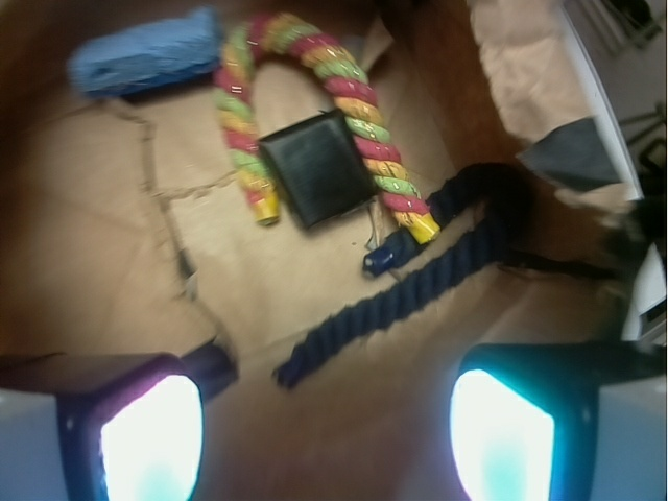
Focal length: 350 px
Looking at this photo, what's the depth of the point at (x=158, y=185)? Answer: 179 millimeters
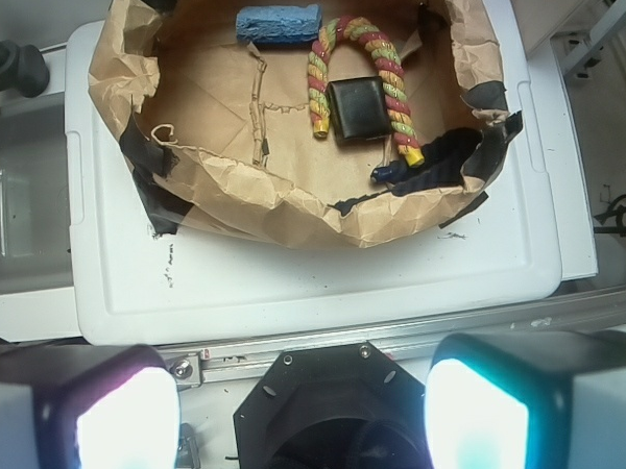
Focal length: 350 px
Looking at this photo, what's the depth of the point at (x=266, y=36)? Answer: 291 millimeters
